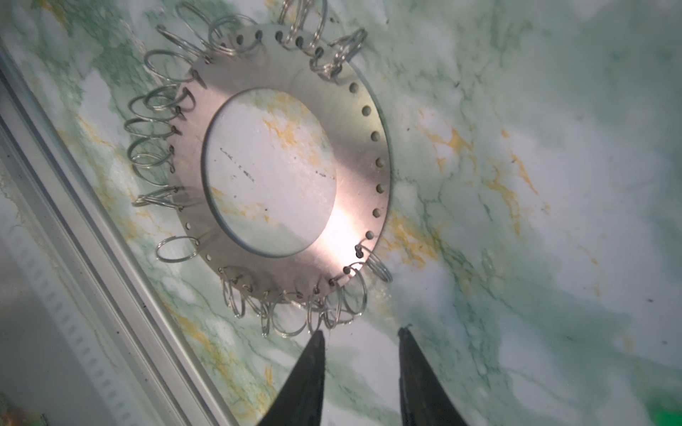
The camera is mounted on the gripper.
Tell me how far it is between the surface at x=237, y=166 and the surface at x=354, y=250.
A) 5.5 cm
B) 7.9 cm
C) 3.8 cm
B) 7.9 cm
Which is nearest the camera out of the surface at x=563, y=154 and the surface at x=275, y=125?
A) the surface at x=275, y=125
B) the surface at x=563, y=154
B) the surface at x=563, y=154
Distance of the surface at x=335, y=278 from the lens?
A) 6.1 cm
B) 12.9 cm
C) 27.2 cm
B) 12.9 cm
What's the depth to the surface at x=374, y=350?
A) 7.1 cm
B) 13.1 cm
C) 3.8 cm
B) 13.1 cm
